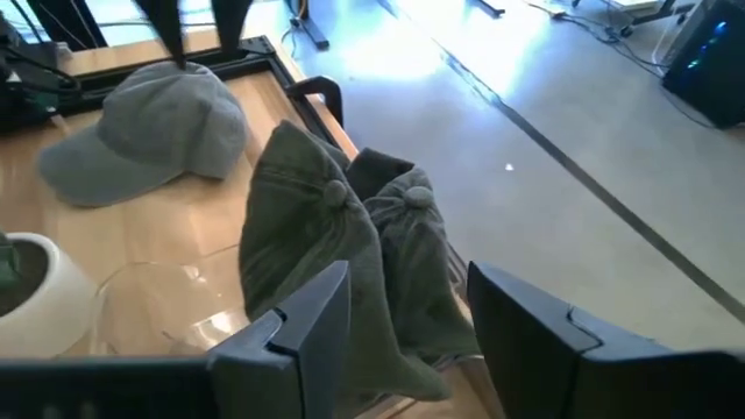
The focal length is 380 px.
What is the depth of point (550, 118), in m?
1.93
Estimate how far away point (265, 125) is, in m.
0.57
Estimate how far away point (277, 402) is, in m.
0.05
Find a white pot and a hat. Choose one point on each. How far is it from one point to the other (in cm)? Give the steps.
White pot: pixel (48, 321), depth ≈ 31.4 cm
Hat: pixel (169, 129), depth ≈ 44.6 cm
Difference in the image plane ≈ 19.2 cm
Depth difference = 44.6 - 31.4 = 13.2 cm
Straight-line distance = sqrt(difference in the image plane^2 + depth difference^2) = sqrt(19.2^2 + 13.2^2) = 23.3 cm
